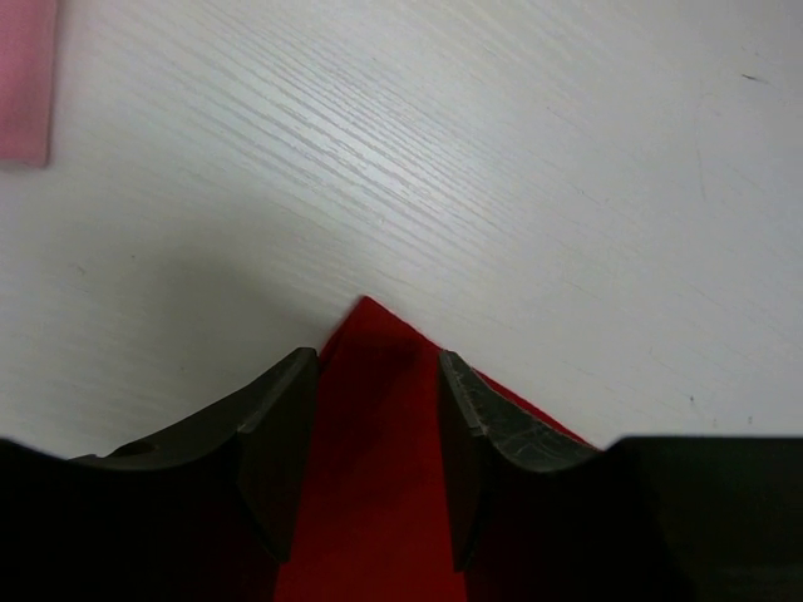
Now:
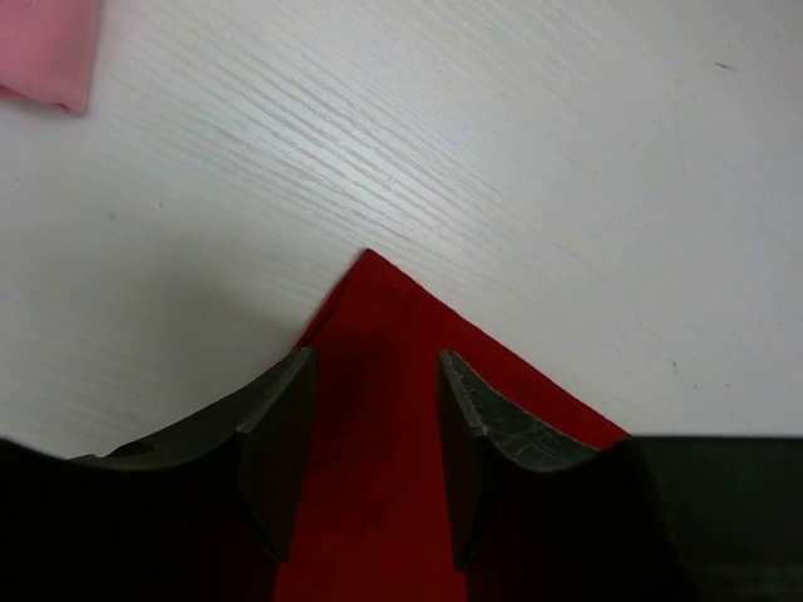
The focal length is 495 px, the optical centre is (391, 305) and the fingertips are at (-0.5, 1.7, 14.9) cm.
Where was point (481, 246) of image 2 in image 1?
[480, 285]
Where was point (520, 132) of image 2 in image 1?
[523, 161]
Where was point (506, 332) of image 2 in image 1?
[509, 374]
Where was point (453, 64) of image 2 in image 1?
[448, 91]
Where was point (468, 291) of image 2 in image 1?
[467, 333]
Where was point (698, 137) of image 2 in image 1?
[722, 157]
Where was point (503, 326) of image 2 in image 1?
[506, 368]
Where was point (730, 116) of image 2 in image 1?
[758, 132]
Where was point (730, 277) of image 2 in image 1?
[755, 306]
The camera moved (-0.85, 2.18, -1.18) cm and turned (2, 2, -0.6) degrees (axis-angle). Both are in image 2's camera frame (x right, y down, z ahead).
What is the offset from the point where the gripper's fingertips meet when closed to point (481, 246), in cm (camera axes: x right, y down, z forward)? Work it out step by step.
Same point in image 1: (480, 285)
Lens distortion: small
Corrected for the turn = (480, 285) rotated by (-2, -2, 0.6) degrees = (462, 303)
Parallax in y = 303 - 246 = 57 px
Pixels from centre = 303 - 305 = -2 px
Depth = (focal length * move down - pixels from centre * move ahead) / parallax = (495 * 2.18 - (-2) * (-1.18)) / 57 = (1079.1 - 2.36) / 57 = 1076.74 / 57 = 18.9 cm
Right of the camera = (x - centre x) * depth / focal length = (481 - 391) * 18.9 / 495 = 3.4 cm
Down from the camera = (y - centre y) * depth / focal length = (246 - 305) * 18.9 / 495 = -2.3 cm
Offset = (right, down, depth) - fingertips = (3.4, -2.3, 18.9) - (-0.5, 1.7, 14.9) = (3.9, -4.0, 4.0) cm
Would the fingertips close on that exact spot? no
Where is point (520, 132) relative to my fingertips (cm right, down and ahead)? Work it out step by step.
Same point in image 1: (523, 161)
Lens distortion: small
Corrected for the turn = (523, 161) rotated by (-2, -2, 0.6) degrees = (505, 182)
Parallax in y = 182 - 132 = 50 px
Pixels from centre = 182 - 305 = -123 px
Depth = (focal length * move down - pixels from centre * move ahead) / parallax = (495 * 2.18 - (-123) * (-1.18)) / 50 = (1079.1 - 145.14) / 50 = 933.96 / 50 = 18.7 cm
Right of the camera = (x - centre x) * depth / focal length = (520 - 391) * 18.7 / 495 = 4.9 cm
Down from the camera = (y - centre y) * depth / focal length = (132 - 305) * 18.7 / 495 = -6.5 cm
Offset = (right, down, depth) - fingertips = (4.9, -6.5, 18.7) - (-0.5, 1.7, 14.9) = (5.4, -8.2, 3.8) cm
Would the fingertips close on that exact spot? no
